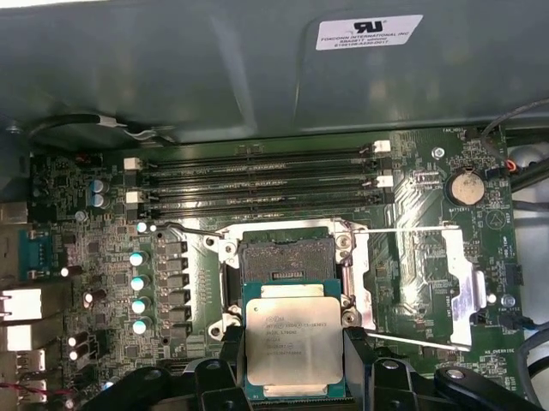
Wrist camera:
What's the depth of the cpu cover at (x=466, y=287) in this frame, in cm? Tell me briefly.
From the viewpoint of this photo, the cpu cover at (x=466, y=287) is 16.3 cm away.
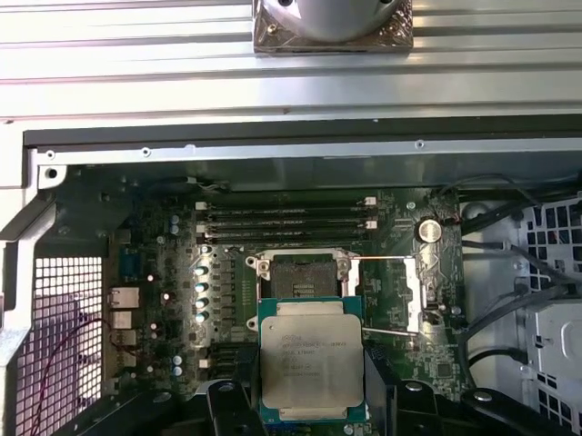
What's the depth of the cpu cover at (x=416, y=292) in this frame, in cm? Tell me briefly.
From the viewpoint of this photo, the cpu cover at (x=416, y=292) is 31.9 cm away.
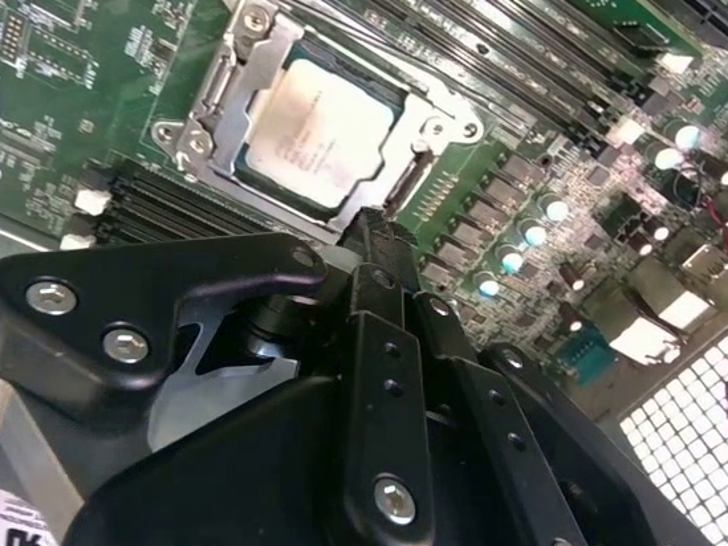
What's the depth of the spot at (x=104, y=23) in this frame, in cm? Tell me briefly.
From the viewpoint of this photo, the spot at (x=104, y=23) is 16.4 cm away.
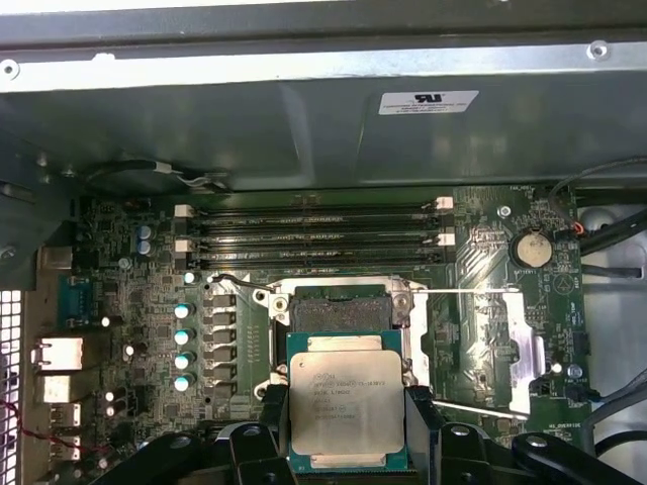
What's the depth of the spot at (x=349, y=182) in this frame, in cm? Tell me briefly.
From the viewpoint of this photo, the spot at (x=349, y=182) is 23.4 cm away.
